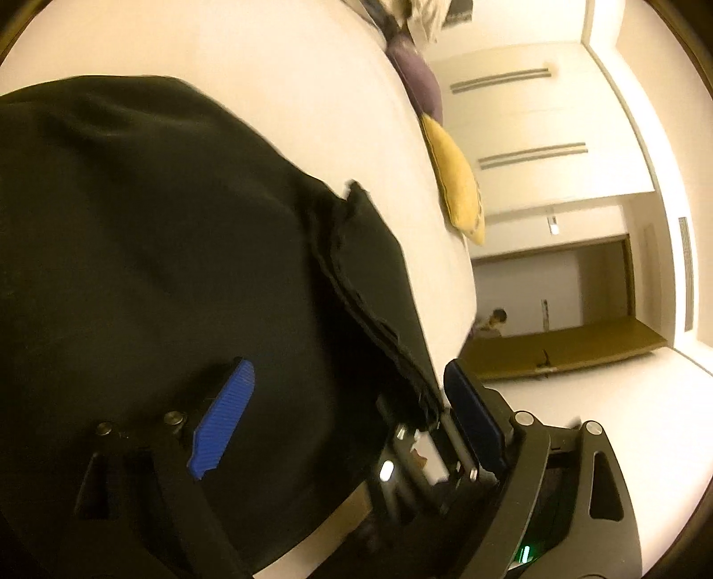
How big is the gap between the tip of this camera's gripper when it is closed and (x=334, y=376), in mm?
60

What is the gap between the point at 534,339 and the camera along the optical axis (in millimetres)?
1831

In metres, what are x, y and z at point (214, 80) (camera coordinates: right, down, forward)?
(-0.100, -0.153, 0.140)

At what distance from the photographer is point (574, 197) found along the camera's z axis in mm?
1829

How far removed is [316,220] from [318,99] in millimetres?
220

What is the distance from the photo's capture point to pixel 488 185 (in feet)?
7.234

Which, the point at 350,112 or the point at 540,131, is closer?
the point at 350,112

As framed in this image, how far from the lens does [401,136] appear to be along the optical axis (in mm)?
590

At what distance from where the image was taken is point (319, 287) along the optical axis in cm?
18.5

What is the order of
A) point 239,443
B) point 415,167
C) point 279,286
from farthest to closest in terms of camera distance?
point 415,167, point 279,286, point 239,443

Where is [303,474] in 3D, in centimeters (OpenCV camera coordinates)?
(-3.0, 11.8, 14.4)

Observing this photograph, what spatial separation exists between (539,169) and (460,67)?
131.1 centimetres

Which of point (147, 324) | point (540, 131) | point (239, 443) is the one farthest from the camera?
point (540, 131)

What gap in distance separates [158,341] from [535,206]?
278.4cm

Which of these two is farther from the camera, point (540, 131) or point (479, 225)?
point (540, 131)

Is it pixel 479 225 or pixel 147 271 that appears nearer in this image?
pixel 147 271

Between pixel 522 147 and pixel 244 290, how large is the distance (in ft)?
9.161

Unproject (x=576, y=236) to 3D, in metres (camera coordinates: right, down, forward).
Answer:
(2.171, -0.507, 1.938)

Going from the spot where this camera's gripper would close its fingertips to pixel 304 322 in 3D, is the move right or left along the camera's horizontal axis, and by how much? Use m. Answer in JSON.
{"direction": "left", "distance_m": 0.029}

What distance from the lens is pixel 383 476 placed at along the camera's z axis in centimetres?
15.4

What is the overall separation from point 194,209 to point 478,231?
3.568 ft

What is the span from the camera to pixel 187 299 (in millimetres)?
109

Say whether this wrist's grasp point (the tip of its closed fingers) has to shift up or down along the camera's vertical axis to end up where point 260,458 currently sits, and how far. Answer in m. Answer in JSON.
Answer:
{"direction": "down", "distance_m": 0.058}

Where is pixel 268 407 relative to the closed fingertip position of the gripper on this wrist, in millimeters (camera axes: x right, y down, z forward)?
(-45, 31, 7)

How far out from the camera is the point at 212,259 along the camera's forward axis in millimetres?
121

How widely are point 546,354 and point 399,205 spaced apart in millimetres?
1791

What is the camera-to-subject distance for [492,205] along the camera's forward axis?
88.42 inches
